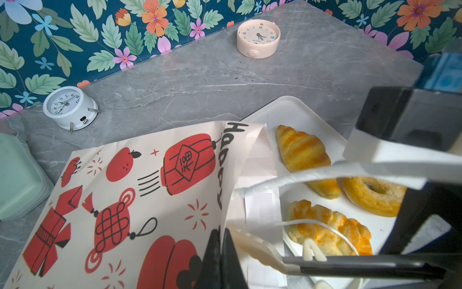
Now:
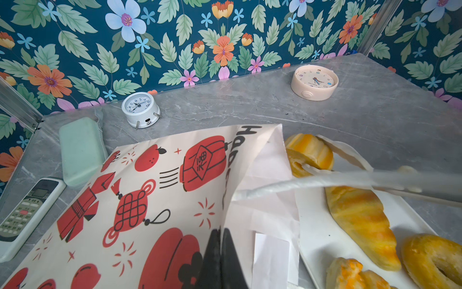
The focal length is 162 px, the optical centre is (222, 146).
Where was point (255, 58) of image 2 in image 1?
[195, 20]
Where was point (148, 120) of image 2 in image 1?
[83, 118]
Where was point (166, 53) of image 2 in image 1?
[83, 32]
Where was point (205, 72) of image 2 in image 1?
[141, 47]
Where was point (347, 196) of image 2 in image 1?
[294, 147]
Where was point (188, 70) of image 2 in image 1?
[120, 48]
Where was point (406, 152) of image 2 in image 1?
[343, 92]
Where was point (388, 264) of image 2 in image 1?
[331, 194]
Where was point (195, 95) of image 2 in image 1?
[136, 77]
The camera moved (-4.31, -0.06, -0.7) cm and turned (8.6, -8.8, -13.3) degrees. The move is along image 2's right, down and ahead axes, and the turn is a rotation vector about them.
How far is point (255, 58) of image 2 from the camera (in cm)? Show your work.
Same point in image 1: (195, 20)
Lens distortion: small, but non-square pixels can throw off triangulation
Estimated depth ~ 56.8 cm
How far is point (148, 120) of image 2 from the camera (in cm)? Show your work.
Same point in image 1: (83, 118)
Lens distortion: small
Without the rotation = (83, 118) rotated by (-8.6, 8.8, 13.3) degrees = (130, 120)
Shift in x = 130 - 148 = -18 px
Pixels from centre = 130 - 222 = -92 px
Depth = (focal length * move right - pixels from centre * move ahead) / shift = (162 * (-4.31) - (-92) * (-0.7)) / (-18) = (-698.22 - 64.4) / (-18) = -762.62 / (-18) = 42.4 cm
